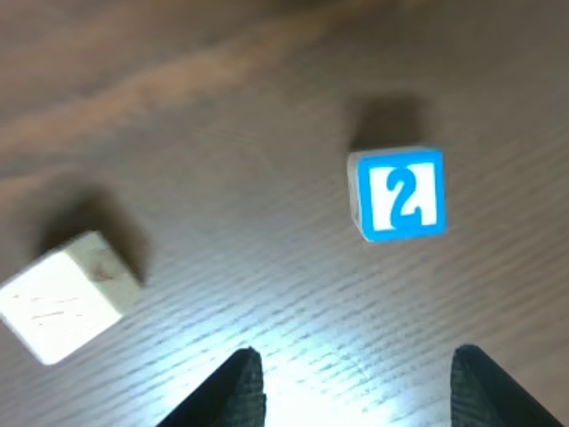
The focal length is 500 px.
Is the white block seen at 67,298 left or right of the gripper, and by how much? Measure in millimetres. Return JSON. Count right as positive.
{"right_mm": -94}
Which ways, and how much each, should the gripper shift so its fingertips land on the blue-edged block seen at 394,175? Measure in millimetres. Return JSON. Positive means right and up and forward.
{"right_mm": 14, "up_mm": 10, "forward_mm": 86}
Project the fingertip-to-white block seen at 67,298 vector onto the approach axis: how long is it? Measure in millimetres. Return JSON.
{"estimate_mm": 63}
